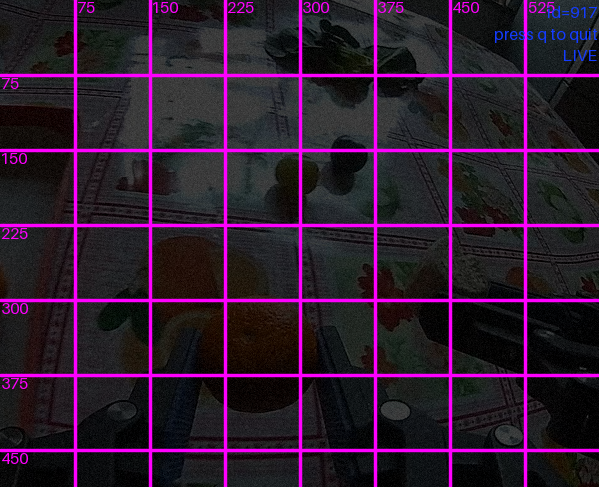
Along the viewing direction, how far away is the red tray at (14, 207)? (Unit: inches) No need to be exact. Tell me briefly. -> Close to 7 inches.
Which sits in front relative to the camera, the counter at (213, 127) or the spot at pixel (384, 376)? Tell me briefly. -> That would be the spot at pixel (384, 376).
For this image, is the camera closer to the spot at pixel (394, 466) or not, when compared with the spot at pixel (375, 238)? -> Yes.
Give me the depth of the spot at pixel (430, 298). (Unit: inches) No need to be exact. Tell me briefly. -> 5 inches.
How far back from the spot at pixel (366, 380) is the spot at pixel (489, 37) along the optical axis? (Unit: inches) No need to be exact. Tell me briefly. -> Estimated 57 inches.
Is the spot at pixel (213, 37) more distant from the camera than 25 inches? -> No.
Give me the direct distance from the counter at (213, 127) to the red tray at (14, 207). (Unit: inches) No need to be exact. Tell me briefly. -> Around 6 inches.
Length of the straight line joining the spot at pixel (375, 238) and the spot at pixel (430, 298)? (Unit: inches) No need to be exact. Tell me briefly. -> Around 4 inches.
